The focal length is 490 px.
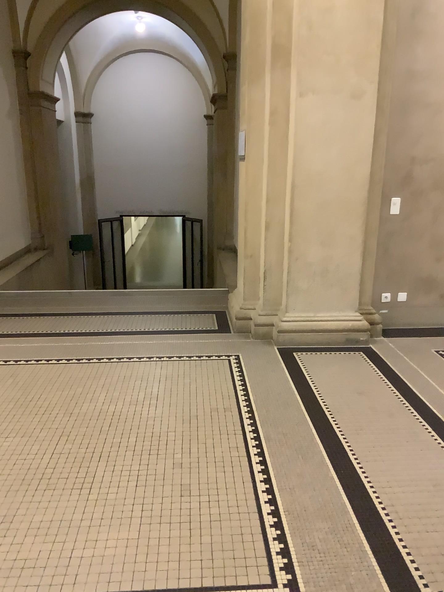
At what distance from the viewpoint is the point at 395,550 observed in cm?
204

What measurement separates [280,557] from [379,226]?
3166 millimetres

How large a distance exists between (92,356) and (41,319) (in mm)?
1105

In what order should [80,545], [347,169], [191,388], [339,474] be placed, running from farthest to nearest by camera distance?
[347,169]
[191,388]
[339,474]
[80,545]

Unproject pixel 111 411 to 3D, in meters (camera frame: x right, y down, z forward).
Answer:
(-0.70, 0.78, 3.15)

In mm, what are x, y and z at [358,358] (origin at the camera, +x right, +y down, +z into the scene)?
(1119, 561, 4004)

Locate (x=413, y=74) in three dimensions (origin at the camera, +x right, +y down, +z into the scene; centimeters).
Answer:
(164, -183, 418)

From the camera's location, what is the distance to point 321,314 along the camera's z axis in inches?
170

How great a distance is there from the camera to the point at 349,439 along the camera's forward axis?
2.84 m

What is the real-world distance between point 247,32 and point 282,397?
10.1 ft

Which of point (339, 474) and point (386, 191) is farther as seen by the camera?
point (386, 191)

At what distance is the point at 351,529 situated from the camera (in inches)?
84.6

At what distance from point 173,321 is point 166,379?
1288 millimetres

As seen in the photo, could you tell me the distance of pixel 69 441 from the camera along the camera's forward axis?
2.80m

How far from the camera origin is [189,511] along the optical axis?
2.26 m

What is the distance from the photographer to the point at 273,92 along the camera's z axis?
4094 mm

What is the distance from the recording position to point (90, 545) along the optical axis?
2055 mm

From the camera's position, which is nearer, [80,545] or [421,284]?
[80,545]

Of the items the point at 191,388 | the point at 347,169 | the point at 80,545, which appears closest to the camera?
the point at 80,545

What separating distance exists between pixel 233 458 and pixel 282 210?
88.3 inches

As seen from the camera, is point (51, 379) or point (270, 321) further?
point (270, 321)

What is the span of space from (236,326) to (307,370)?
114cm

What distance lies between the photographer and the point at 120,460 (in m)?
2.64
